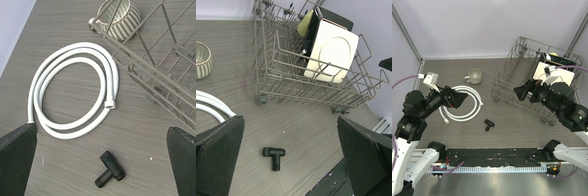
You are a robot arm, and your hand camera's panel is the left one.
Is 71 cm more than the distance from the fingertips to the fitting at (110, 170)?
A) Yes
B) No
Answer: A) Yes
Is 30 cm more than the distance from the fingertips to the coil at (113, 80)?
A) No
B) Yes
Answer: A) No
